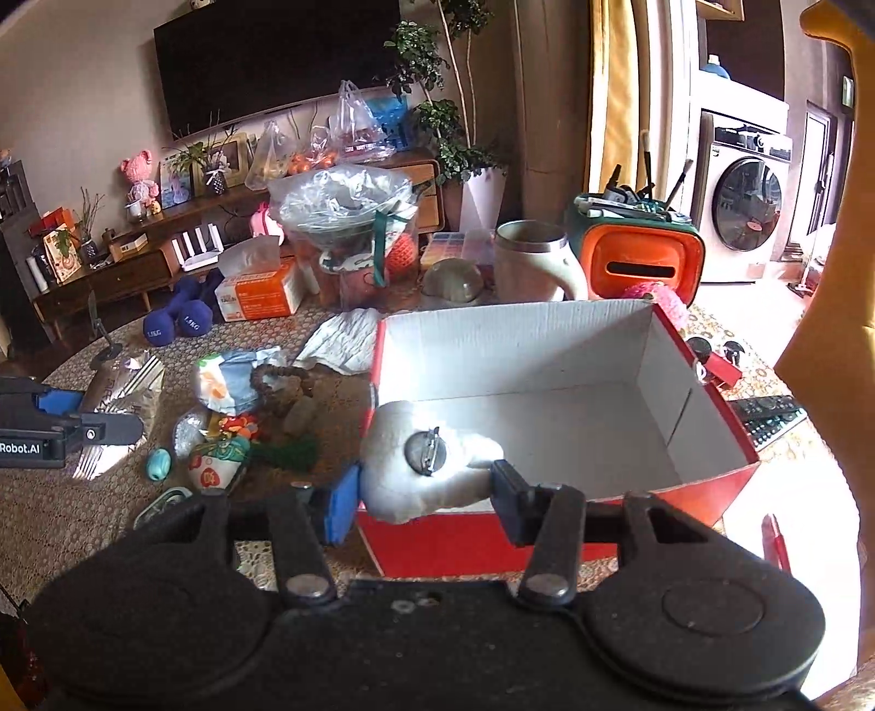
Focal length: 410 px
Prompt: Counting pixel columns from the left edge, does the orange case at (640, 263) come before the middle column?
Response: no

Prompt: Does reaching the metal pin with the camera take a longer move than reaching the mug?
Response: no

Prompt: With a gradient filter shading the lower part of the frame, which of the metal pin or the mug receives heavier shading?
Response: the metal pin

